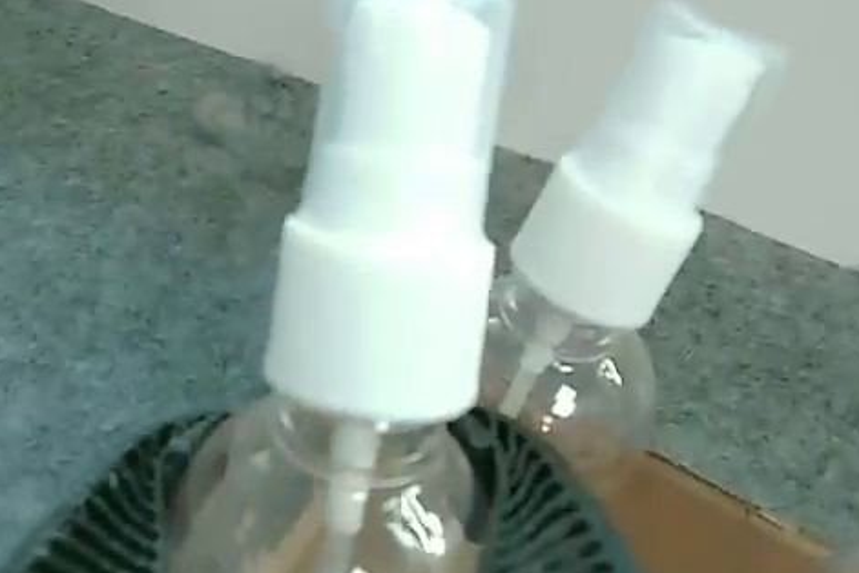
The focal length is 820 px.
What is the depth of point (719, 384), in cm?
25.0
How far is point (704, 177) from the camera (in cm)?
11.0
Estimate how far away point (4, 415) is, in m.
0.22
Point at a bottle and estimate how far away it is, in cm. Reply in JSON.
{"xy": [608, 234], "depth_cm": 11.0}
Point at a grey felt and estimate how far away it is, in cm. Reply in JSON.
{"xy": [28, 192], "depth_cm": 28.1}
